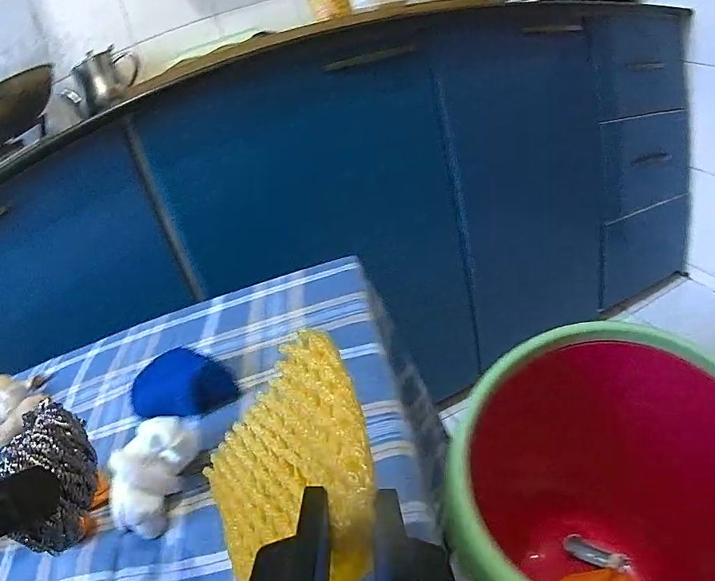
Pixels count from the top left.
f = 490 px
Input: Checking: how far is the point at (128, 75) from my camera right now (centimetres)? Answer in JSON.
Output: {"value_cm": 90.6}
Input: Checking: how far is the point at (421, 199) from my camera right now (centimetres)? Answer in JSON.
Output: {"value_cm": 82.7}
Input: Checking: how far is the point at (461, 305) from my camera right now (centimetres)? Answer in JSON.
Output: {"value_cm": 94.9}
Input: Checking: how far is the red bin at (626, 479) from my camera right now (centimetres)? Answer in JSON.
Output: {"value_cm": 37.7}
